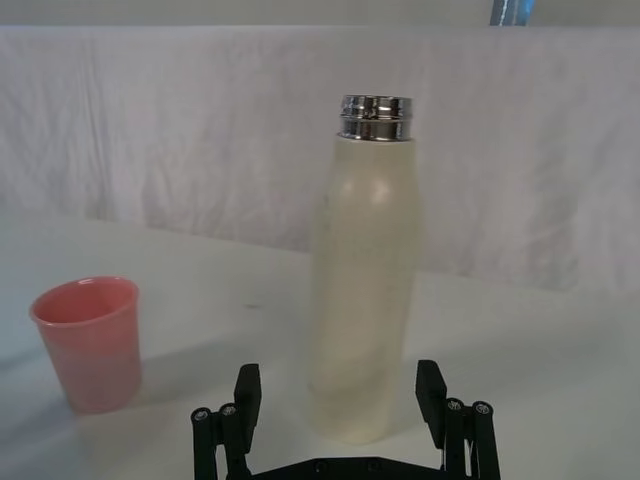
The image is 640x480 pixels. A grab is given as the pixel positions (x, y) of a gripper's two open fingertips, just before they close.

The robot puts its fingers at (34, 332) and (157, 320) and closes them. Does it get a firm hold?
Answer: Yes

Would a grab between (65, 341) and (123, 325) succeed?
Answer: No

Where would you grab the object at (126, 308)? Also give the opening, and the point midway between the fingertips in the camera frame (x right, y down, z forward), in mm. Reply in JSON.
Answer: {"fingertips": [[20, 353], [158, 316]], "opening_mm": 90, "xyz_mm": [-169, 64, 289]}

